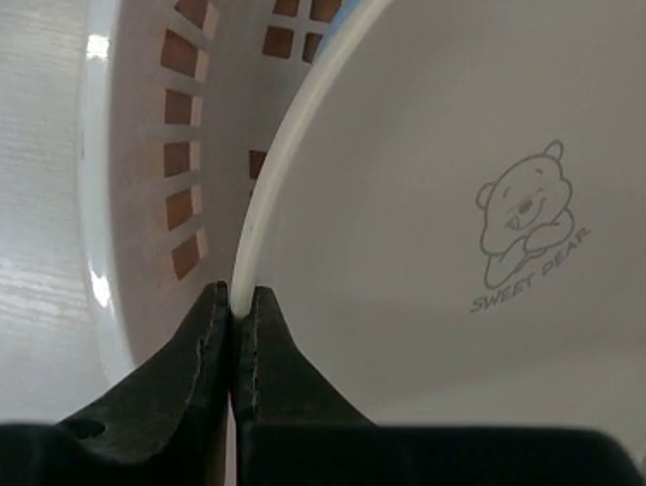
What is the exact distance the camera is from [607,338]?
0.659ft

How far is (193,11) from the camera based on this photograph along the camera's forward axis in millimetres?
274

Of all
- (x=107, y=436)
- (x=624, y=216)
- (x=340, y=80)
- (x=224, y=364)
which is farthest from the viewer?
(x=624, y=216)

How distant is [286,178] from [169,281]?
138 millimetres

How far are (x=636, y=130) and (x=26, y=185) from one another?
304 mm

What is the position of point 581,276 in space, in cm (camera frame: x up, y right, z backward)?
(-0.9, 6.8, -18.7)

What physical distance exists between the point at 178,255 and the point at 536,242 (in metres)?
0.153

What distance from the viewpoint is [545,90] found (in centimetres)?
15.5

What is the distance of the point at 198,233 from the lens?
1.057 feet

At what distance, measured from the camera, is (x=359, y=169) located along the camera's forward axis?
14.5 cm

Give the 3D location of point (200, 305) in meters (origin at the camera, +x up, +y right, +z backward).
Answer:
(-0.012, -0.023, -0.126)

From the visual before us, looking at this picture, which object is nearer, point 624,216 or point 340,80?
point 340,80

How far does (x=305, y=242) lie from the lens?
14.4 cm

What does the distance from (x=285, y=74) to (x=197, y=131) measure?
6.2cm

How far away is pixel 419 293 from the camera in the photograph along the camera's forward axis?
16.7cm

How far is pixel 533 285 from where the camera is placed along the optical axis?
0.595 ft

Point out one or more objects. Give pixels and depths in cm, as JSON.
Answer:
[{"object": "white slotted plastic bin", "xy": [147, 64], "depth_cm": 22.5}, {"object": "round cream plastic plate", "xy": [527, 150], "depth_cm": 16.1}]
